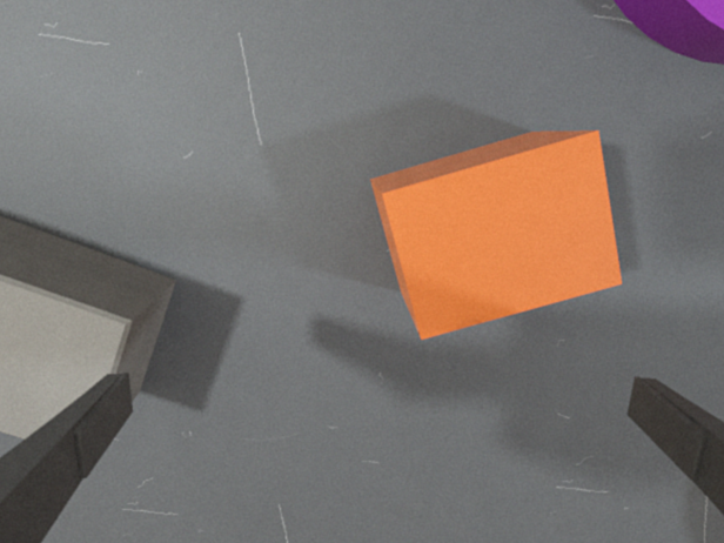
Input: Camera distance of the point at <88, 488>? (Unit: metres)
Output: 0.177
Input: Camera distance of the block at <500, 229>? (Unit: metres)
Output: 0.121
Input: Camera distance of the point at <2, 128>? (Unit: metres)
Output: 0.146
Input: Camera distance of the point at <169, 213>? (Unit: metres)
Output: 0.155
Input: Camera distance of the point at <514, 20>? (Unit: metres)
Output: 0.147
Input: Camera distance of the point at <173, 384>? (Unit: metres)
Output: 0.169
